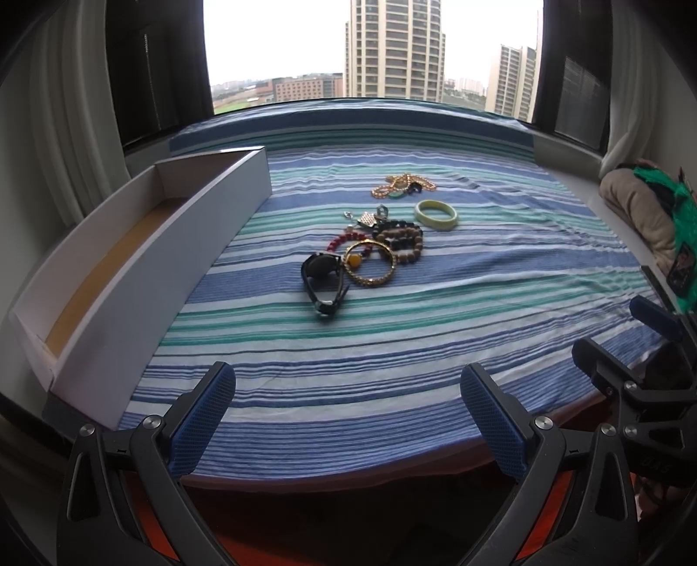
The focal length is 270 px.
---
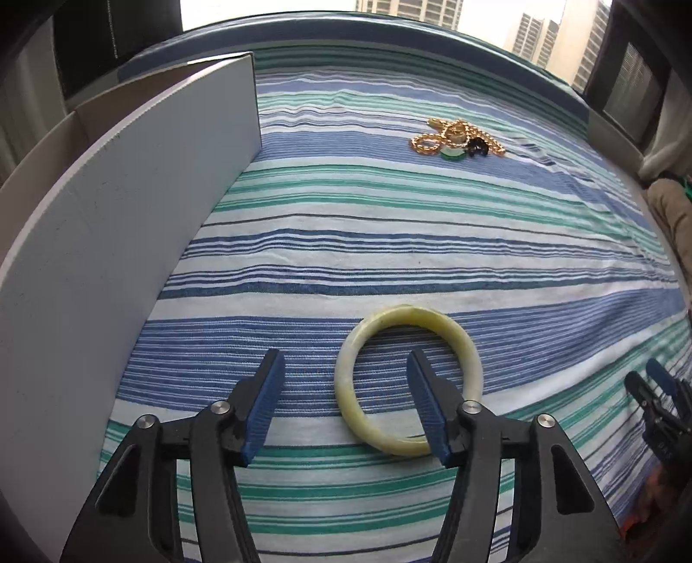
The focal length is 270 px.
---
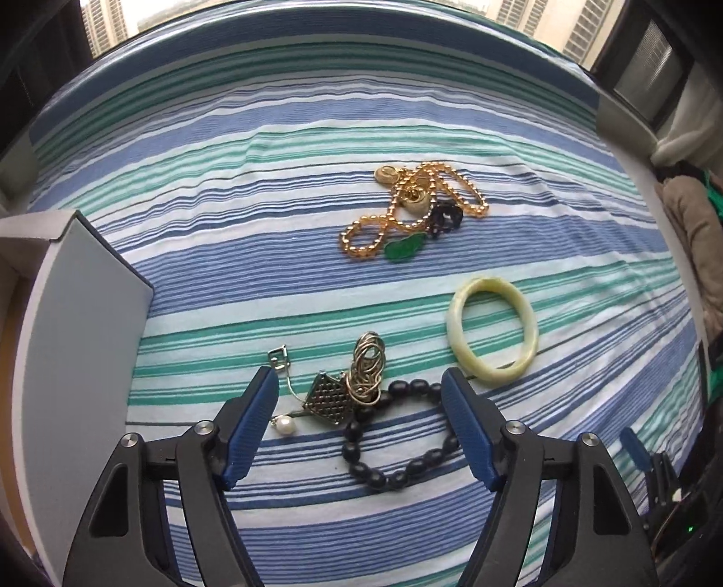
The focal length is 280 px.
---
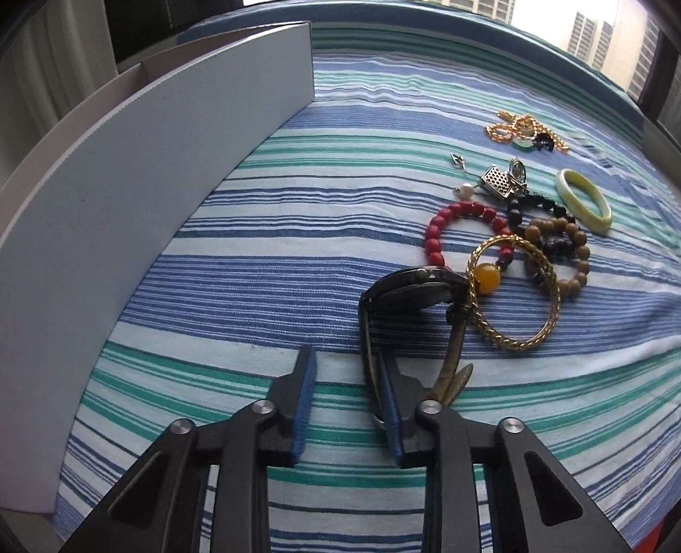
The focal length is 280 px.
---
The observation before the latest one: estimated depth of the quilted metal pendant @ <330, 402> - 15 centimeters.
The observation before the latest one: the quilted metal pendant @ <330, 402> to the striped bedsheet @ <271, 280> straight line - 9 centimeters.
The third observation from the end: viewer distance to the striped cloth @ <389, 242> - 17 centimeters.
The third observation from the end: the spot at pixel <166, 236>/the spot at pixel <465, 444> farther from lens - The spot at pixel <166, 236>.
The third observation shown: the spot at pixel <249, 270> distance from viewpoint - 18 centimeters.
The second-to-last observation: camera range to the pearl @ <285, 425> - 15 centimeters.
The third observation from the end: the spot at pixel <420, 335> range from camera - 14 centimeters.
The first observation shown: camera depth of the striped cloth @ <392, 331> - 27 centimeters.
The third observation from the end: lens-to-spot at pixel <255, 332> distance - 13 centimeters.
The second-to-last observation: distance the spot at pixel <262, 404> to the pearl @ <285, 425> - 6 centimeters.
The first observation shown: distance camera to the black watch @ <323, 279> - 32 centimeters.
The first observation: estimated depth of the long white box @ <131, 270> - 20 centimeters.
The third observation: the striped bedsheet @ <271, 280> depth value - 18 centimeters.
